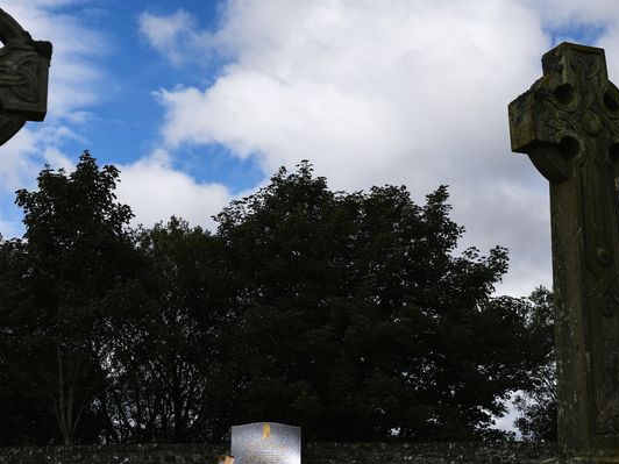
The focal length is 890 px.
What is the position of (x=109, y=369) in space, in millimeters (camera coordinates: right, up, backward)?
(-7353, -5060, -32543)

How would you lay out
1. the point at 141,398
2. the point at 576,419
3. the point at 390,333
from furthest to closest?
1. the point at 141,398
2. the point at 390,333
3. the point at 576,419

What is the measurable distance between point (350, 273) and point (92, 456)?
42.1 ft

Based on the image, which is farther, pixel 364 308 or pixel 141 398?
pixel 141 398

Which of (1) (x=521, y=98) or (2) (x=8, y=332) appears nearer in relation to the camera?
(1) (x=521, y=98)

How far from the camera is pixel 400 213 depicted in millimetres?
33813

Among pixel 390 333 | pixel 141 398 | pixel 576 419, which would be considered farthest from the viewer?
pixel 141 398

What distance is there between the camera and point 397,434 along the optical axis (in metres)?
29.3

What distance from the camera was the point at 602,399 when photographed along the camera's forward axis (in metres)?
7.10

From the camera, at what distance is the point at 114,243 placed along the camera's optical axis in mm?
30248

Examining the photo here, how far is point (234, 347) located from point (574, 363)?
2406 centimetres

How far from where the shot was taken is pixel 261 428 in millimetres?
21867

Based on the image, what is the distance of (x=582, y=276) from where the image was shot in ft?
24.2

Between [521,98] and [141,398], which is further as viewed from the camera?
[141,398]

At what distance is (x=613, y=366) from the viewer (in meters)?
7.21

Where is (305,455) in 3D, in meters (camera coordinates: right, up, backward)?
(-0.11, -5.81, -23.27)

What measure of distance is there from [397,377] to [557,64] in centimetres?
2242

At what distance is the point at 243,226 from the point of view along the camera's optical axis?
3274 cm

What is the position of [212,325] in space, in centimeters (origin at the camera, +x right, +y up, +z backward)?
(-379, -362, -3451)

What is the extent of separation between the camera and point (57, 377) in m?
30.1

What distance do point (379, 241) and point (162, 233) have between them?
9907mm

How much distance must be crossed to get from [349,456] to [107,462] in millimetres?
6257

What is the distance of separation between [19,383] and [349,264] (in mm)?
12369
